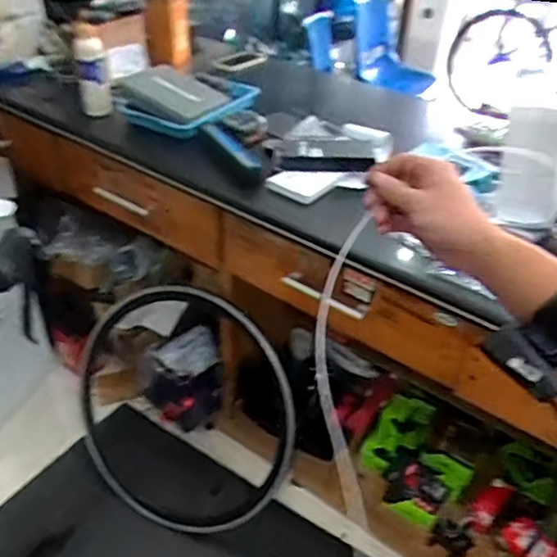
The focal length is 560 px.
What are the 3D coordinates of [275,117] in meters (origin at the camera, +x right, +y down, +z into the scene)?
(-0.007, -0.415, 1.457)

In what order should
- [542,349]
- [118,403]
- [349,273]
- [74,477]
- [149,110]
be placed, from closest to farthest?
1. [542,349]
2. [349,273]
3. [149,110]
4. [74,477]
5. [118,403]

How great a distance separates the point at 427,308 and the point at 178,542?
0.916 metres

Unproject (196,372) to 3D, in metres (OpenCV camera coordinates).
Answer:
(-0.221, 0.255, 1.532)

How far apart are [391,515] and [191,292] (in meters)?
0.757

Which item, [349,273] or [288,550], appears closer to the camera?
[349,273]

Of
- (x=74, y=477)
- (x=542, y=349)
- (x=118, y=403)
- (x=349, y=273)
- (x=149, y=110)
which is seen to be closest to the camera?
(x=542, y=349)

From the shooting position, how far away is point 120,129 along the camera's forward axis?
1.379 metres

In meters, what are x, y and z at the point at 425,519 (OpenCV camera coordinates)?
(0.365, 0.599, 1.401)

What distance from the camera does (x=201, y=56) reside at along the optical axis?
2.247 metres

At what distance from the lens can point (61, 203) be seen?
64.84 inches

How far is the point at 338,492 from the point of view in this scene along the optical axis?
1.479 metres

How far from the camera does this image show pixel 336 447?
144.7 cm

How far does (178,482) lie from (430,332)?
2.979 ft

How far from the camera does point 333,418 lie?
4.765 ft

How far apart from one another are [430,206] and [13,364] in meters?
1.530

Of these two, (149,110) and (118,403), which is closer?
(149,110)

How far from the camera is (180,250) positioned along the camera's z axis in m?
1.393

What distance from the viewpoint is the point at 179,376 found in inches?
60.91

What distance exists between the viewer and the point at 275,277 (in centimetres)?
119.9

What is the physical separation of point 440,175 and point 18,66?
63.63 inches

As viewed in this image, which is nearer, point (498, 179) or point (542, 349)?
point (542, 349)

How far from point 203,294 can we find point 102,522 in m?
0.643
